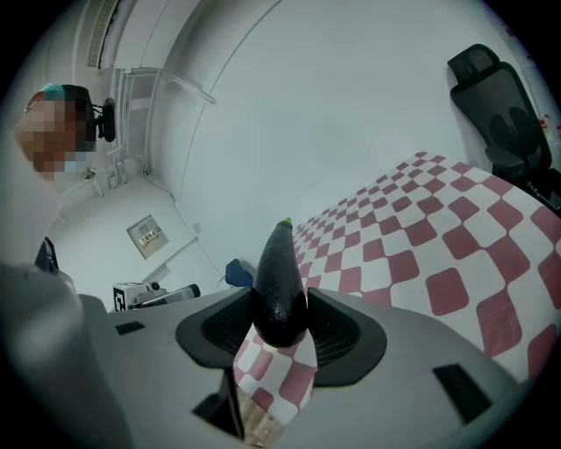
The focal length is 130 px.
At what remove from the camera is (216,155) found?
107.1cm

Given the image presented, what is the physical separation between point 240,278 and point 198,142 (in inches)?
66.68

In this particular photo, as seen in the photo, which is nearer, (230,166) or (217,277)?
(230,166)

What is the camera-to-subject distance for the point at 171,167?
147.5 centimetres

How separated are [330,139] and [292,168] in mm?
312

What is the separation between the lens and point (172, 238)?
66.69 inches

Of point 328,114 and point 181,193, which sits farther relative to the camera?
point 181,193

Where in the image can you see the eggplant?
(280, 280)

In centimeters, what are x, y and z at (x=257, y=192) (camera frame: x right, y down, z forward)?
(-19.6, -25.8, 109.8)

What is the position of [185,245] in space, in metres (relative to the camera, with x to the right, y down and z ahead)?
(-1.484, 0.363, 1.794)

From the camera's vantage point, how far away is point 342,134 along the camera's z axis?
631 mm

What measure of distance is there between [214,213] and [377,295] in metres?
1.690

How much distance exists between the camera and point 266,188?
1042 mm

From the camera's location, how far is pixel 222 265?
6.610 feet

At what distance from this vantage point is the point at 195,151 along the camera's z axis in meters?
1.145

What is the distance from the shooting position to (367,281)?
0.884 feet

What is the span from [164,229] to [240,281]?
4.675 ft

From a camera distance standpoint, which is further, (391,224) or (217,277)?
(217,277)
